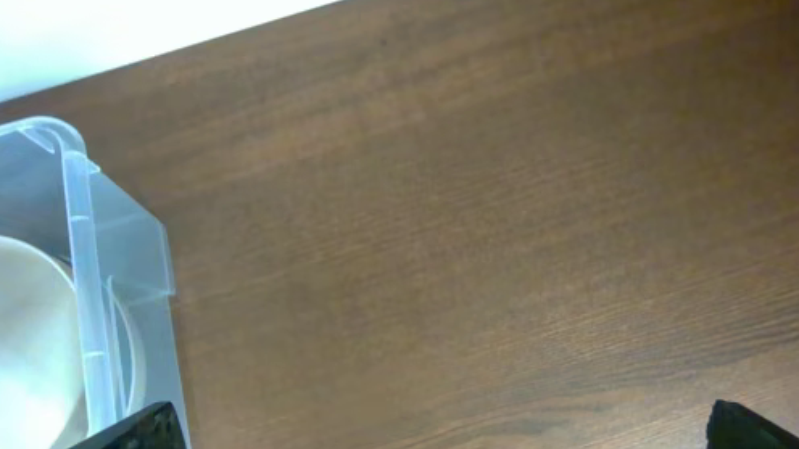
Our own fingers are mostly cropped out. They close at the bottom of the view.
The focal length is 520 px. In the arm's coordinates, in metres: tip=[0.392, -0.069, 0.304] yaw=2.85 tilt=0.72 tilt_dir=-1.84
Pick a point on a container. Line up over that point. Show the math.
Container: pixel (16, 185)
Going straight down, the gripper lands at: (445, 407)
Offset right in the picture: about -0.282 m
Offset up in the picture: about 0.139 m
Picture right, in the arm's axes = (cos(yaw), sin(yaw)) = (cos(2.85), sin(2.85)) = (-0.958, 0.287)
Picture up, in the arm's axes = (-sin(yaw), cos(yaw)) = (-0.287, -0.958)
Move = offset right * picture right + offset up * picture up = -0.282 * (-0.958, 0.287) + 0.139 * (-0.287, -0.958) = (0.230, -0.214) m
New position = tip + move = (0.392, -0.069) + (0.230, -0.214) = (0.622, -0.283) m
Distance to move = sqrt(0.230^2 + (-0.214)^2) = 0.314 m
Lined up before moving (within 0.02 m)? 0.314 >= 0.02, so no
